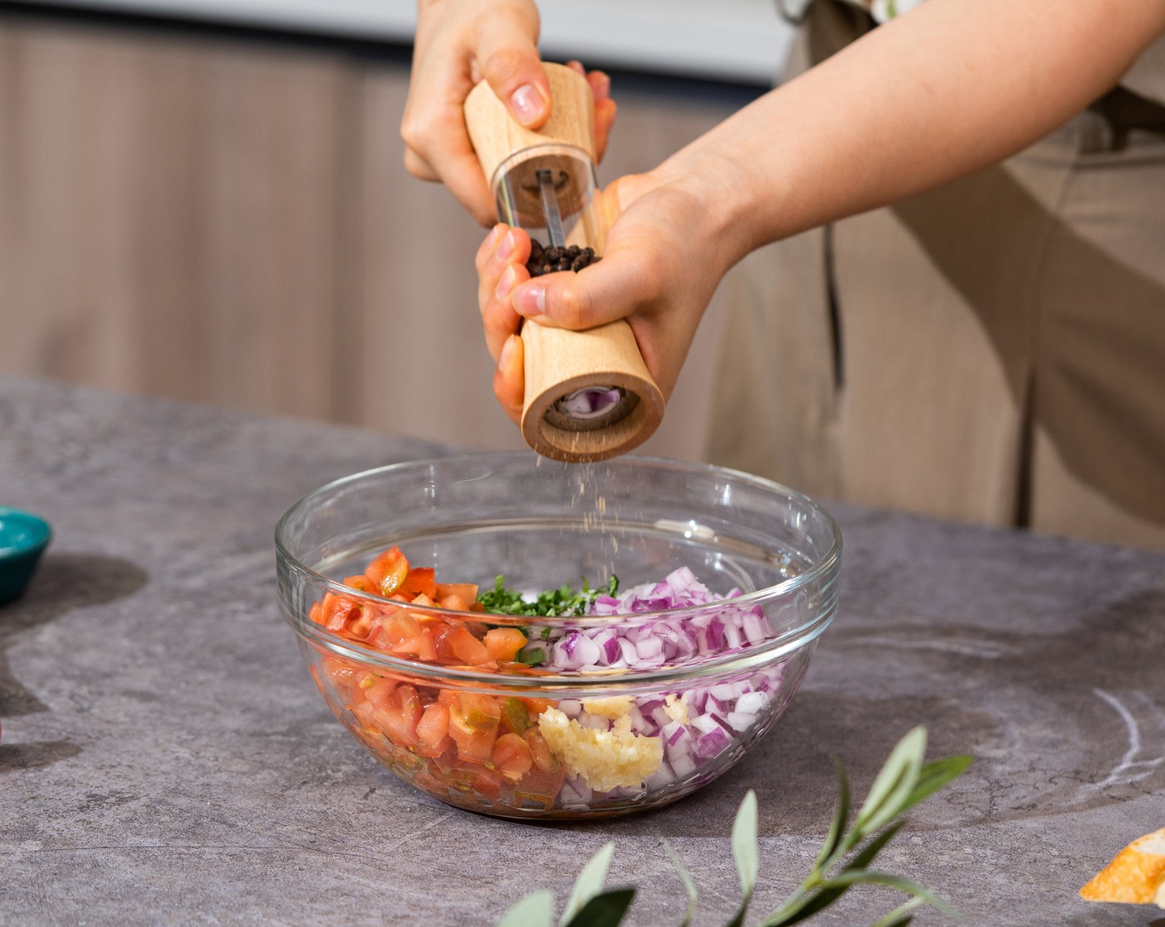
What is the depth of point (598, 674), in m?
0.98
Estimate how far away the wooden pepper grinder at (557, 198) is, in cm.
107.5
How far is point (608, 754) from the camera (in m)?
0.97
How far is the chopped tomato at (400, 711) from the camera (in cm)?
98.1
